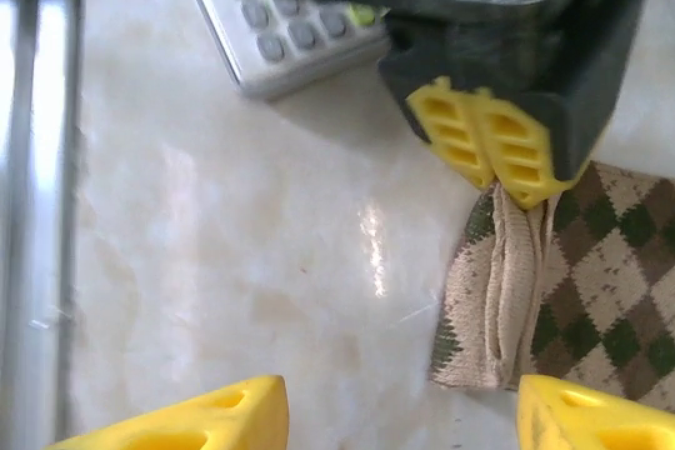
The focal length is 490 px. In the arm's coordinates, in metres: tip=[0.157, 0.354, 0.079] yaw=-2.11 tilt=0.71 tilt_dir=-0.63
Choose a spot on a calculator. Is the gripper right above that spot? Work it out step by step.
Calculator: pixel (281, 41)
Where the gripper would land: (385, 377)
Gap right in the image: about -0.036 m
Gap up in the image: about 0.111 m
Image right, in the arm's axes = (cos(yaw), sin(yaw)) = (cos(-2.11), sin(-2.11)) = (-0.513, -0.858)
Image up, in the arm's axes = (-sin(yaw), cos(yaw)) = (0.858, -0.513)
Move = gap right * image right + gap up * image up = -0.036 * (-0.513, -0.858) + 0.111 * (0.858, -0.513) = (0.114, -0.026) m
Goal = tip + move = (0.157, 0.354) + (0.114, -0.026) = (0.271, 0.328) m
Distance to move = sqrt(0.114^2 + (-0.026)^2) = 0.117 m
Lined up (within 0.02 m)? 0.117 >= 0.02, so no
